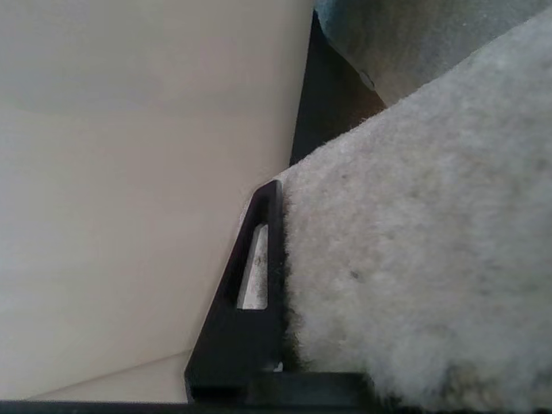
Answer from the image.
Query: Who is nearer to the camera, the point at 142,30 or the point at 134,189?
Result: the point at 142,30
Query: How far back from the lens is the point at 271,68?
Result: approximately 236 mm
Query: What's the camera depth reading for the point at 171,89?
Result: approximately 222 mm
